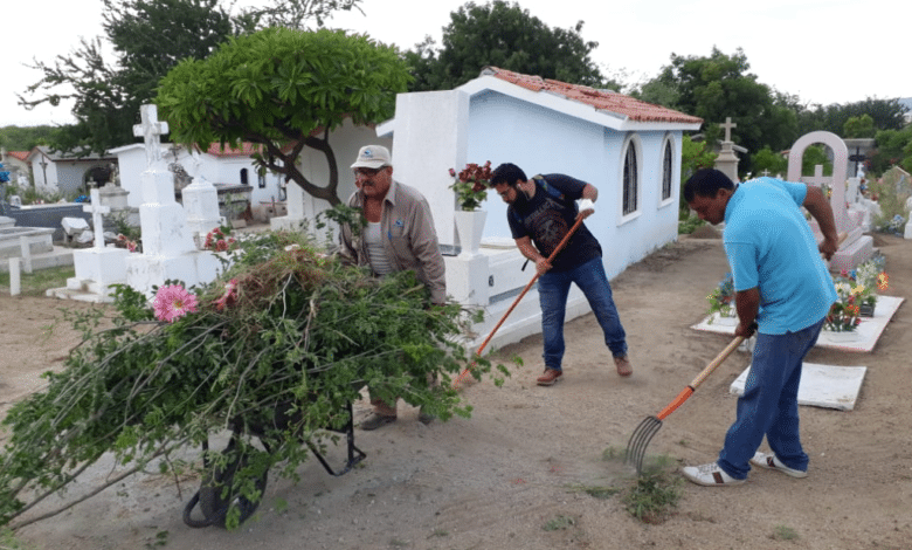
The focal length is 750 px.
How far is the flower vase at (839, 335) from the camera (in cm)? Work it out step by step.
Edge pixels: (820, 334), (858, 335)
Actual size ~ 33.5 cm
Size in pixels = sqrt((858 - 820)**2 + (335 - 334)**2) = 38 px
Depth = focal length * actual size / size in pixels = 750 * 33.5 / 38 = 661.2 cm
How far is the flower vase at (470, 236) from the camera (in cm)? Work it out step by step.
Edge pixels: (470, 210), (470, 257)
Actual size ~ 39.4 cm
Size in pixels = 257 - 210 = 47 px
Depth = focal length * actual size / size in pixels = 750 * 39.4 / 47 = 628.7 cm
